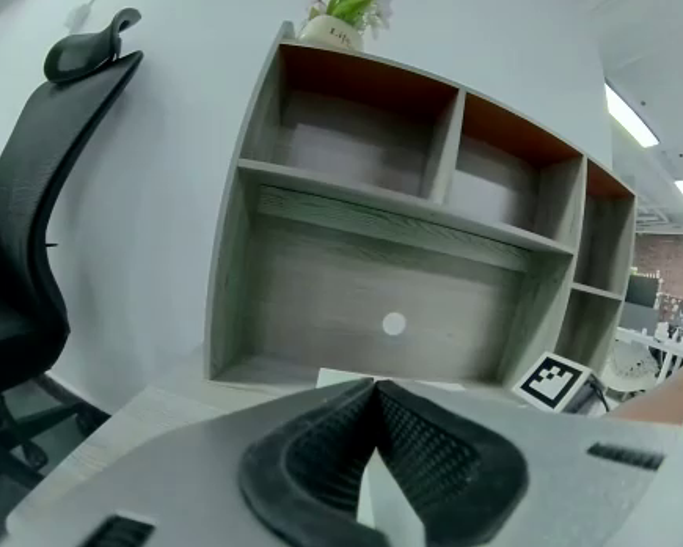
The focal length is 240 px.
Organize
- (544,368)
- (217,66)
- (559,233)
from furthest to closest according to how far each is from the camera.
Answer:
(217,66) → (559,233) → (544,368)

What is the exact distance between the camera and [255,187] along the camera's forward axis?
1.307ft

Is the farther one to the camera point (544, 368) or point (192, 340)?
point (192, 340)

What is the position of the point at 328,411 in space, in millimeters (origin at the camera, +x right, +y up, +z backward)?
(-5, -49, -79)

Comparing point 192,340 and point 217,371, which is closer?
point 217,371

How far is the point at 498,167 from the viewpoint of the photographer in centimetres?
43.6

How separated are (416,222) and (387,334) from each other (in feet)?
0.78

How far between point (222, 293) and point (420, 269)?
36.3 cm

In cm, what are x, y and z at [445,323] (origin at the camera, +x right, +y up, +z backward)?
(22.4, -11.1, -48.0)

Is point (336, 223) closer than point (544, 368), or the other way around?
point (544, 368)

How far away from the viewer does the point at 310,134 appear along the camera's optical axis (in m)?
0.43

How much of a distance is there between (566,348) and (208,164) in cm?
101.5

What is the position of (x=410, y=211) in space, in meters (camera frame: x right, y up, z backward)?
(0.112, 0.103, -0.370)

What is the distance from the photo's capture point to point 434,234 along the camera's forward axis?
0.44 meters

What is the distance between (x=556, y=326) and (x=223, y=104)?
82.4cm

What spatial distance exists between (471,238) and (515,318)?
0.24 m

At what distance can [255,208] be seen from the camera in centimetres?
42.3

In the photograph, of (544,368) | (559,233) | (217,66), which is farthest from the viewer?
(217,66)

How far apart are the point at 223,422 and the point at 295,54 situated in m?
0.47

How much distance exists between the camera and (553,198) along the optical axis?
392 mm

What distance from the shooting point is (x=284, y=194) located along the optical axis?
427mm

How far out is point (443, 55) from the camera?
1.317 ft

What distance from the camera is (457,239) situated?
0.44 m
